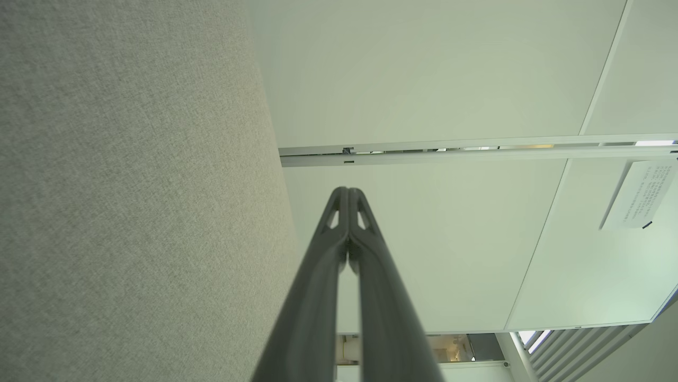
Seen from the camera, of the spot at <137, 42> and the spot at <598, 298> the further one is the spot at <598, 298>.
The spot at <531, 46> sits deeper in the scene than the spot at <130, 252>, by 51.1 centimeters.
Seen from the camera, the spot at <55, 132> lies at a depth of 12.4 centimeters.
